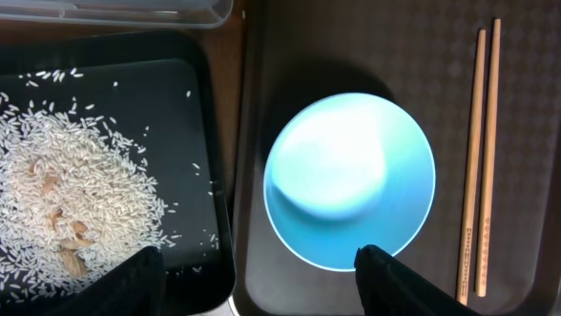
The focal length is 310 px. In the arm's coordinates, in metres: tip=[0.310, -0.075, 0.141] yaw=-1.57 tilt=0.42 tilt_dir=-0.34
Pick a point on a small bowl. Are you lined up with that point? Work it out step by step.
Small bowl: at (349, 179)
Spot straight below the gripper: (227, 182)
Offset right in the image ≈ 0.100 m
Offset up in the image ≈ 0.002 m
Image right, in the arm's axes = (cos(yaw), sin(yaw)) = (cos(-1.57), sin(-1.57)) = (0.001, -1.000)
Image up, in the arm's axes = (-sin(yaw), cos(yaw)) = (1.000, 0.001)
Move = offset right · image right + offset up · image up = 0.100 · (0.001, -1.000) + 0.002 · (1.000, 0.001) = (0.002, -0.100) m
Goal = tip + move = (0.310, -0.075) + (0.002, -0.100) = (0.312, -0.175) m
Length of the move = √(0.002² + (-0.100)²) = 0.100 m
Lined up (within 0.02 m)? 0.100 ≥ 0.02, so no
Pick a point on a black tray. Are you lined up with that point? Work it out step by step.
Black tray: at (222, 218)
Spot straight below the gripper: (227, 182)
Offset right in the image ≈ -0.004 m
Offset up in the image ≈ -0.028 m
Image right, in the arm's axes = (cos(yaw), sin(yaw)) = (cos(-1.57), sin(-1.57)) = (0.001, -1.000)
Image up, in the arm's axes = (-sin(yaw), cos(yaw)) = (1.000, 0.001)
Move = offset right · image right + offset up · image up = -0.004 · (0.001, -1.000) + (-0.028) · (1.000, 0.001) = (-0.028, 0.004) m
Goal = tip + move = (0.310, -0.075) + (-0.028, 0.004) = (0.282, -0.071) m
Length of the move = √((-0.028)² + 0.004²) = 0.028 m
Lined up (within 0.02 m)? 0.028 ≥ 0.02, so no
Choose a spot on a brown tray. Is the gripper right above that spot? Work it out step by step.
Brown tray: at (351, 37)
Spot straight below the gripper: (227, 182)
Offset right in the image ≈ 0.098 m
Offset up in the image ≈ 0.118 m
Image right, in the arm's axes = (cos(yaw), sin(yaw)) = (cos(-1.57), sin(-1.57)) = (0.001, -1.000)
Image up, in the arm's axes = (-sin(yaw), cos(yaw)) = (1.000, 0.001)
Move = offset right · image right + offset up · image up = 0.098 · (0.001, -1.000) + 0.118 · (1.000, 0.001) = (0.118, -0.098) m
Goal = tip + move = (0.310, -0.075) + (0.118, -0.098) = (0.428, -0.173) m
Length of the move = √(0.118² + (-0.098)²) = 0.153 m
Lined up (within 0.02 m)? 0.153 ≥ 0.02, so no
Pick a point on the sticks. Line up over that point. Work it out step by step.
Sticks: at (474, 152)
Spot straight below the gripper: (227, 182)
Offset right in the image ≈ 0.217 m
Offset up in the image ≈ 0.026 m
Image right, in the arm's axes = (cos(yaw), sin(yaw)) = (cos(-1.57), sin(-1.57)) = (0.001, -1.000)
Image up, in the arm's axes = (-sin(yaw), cos(yaw)) = (1.000, 0.001)
Move = offset right · image right + offset up · image up = 0.217 · (0.001, -1.000) + 0.026 · (1.000, 0.001) = (0.026, -0.217) m
Goal = tip + move = (0.310, -0.075) + (0.026, -0.217) = (0.336, -0.292) m
Length of the move = √(0.026² + (-0.217)²) = 0.219 m
Lined up before moving (within 0.02 m)? 0.219 ≥ 0.02, so no
